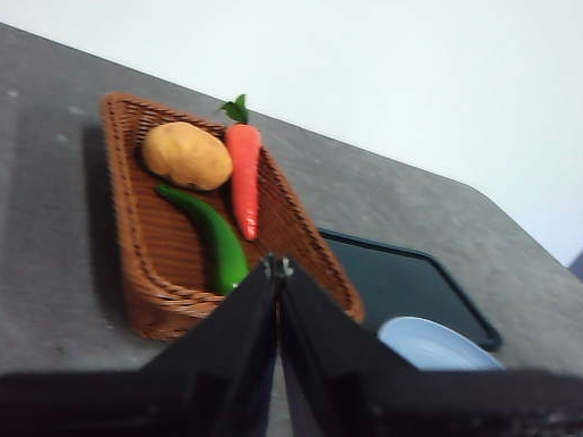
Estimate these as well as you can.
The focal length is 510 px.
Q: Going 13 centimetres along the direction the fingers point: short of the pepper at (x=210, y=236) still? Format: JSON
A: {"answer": true}
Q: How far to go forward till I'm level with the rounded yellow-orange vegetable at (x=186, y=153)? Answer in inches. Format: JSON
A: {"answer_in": 14.4}
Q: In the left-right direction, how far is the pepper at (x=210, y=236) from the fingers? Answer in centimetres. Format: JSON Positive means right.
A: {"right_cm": -5.8}
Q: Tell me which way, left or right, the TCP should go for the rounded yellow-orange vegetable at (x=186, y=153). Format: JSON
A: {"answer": "left"}
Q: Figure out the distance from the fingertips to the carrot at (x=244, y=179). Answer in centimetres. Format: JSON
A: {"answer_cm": 40.6}
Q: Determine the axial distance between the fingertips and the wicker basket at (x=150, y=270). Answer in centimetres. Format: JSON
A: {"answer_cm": 16.9}
